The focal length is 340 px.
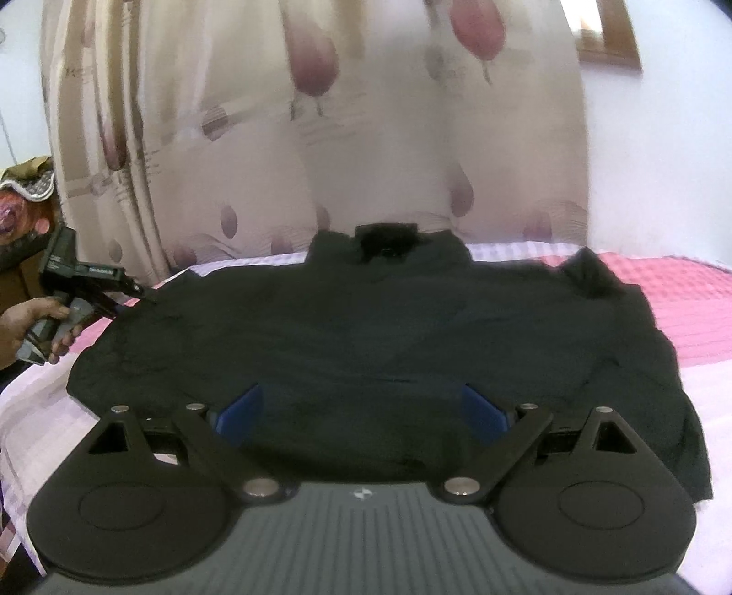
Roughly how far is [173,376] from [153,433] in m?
0.235

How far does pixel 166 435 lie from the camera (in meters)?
0.074

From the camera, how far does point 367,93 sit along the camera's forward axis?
1.551 ft

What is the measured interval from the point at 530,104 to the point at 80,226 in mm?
1185

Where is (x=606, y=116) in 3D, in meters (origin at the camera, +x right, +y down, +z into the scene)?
(0.385, -0.316, 0.386)

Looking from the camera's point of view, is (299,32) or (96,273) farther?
(299,32)

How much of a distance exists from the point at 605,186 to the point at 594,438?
0.556 m

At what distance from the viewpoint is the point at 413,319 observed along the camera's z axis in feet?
0.942

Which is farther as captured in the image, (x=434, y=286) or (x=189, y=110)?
(x=189, y=110)

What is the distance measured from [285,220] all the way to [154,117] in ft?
1.300

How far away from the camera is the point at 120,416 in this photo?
72mm

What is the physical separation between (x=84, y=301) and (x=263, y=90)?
492 mm

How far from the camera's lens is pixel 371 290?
33.7 centimetres

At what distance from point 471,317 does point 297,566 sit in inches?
10.08

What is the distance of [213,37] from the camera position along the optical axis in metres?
0.491

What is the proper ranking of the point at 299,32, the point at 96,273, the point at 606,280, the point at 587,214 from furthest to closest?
1. the point at 587,214
2. the point at 299,32
3. the point at 96,273
4. the point at 606,280

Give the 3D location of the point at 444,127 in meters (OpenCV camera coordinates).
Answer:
(0.121, -0.287, 0.470)

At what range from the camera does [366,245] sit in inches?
17.62

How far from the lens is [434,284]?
12.63 inches

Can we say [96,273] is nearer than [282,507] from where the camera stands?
No

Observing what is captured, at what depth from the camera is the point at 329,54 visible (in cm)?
42.9

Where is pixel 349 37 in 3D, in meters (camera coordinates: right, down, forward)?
(-0.028, -0.438, 0.418)

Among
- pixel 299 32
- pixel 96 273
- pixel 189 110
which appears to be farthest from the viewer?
pixel 189 110
